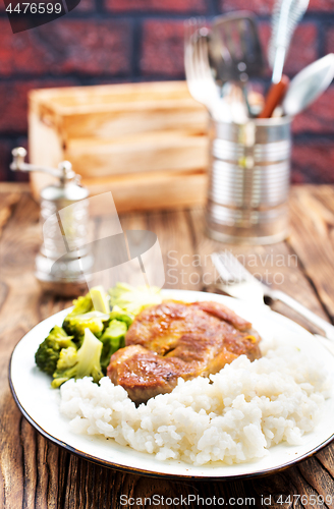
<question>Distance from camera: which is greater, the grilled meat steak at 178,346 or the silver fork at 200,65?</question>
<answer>The silver fork</answer>
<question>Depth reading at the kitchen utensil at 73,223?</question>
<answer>78.2 cm</answer>
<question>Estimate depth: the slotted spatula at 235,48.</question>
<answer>88.8 cm</answer>
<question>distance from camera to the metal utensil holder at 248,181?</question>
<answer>86.7 cm</answer>
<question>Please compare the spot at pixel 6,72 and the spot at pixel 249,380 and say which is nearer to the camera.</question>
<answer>The spot at pixel 249,380</answer>
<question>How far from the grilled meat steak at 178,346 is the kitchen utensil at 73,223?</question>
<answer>21.6 cm</answer>
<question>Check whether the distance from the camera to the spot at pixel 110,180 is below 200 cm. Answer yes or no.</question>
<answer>Yes</answer>
